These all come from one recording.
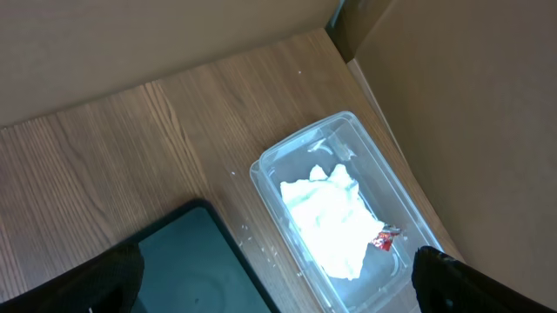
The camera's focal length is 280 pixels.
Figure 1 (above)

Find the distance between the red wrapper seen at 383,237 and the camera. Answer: 0.491m
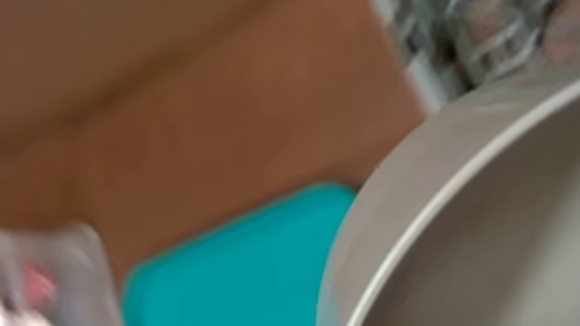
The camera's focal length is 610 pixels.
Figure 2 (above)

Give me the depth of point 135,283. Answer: 0.601m
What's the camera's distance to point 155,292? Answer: 0.594m
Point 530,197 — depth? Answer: 0.126m
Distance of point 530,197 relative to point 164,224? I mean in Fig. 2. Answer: 0.503m
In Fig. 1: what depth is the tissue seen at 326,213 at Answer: 0.480m
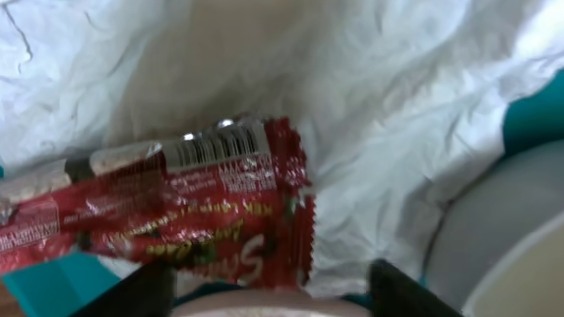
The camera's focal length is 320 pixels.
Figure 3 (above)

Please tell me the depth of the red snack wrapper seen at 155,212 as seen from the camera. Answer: 0.093m
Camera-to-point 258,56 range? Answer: 0.109m
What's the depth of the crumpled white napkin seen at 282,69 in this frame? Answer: 0.109m
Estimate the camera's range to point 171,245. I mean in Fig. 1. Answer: 0.439m
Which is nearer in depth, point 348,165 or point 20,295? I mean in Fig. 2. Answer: point 348,165
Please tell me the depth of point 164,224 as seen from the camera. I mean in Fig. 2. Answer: 0.595m
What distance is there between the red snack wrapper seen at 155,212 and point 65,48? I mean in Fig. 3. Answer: 0.070m
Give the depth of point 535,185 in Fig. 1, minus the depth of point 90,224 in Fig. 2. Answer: -0.266m
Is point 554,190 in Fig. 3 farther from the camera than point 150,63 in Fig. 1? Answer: no
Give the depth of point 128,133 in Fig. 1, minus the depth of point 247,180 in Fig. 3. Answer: 0.384m
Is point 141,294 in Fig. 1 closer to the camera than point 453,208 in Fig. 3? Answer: no
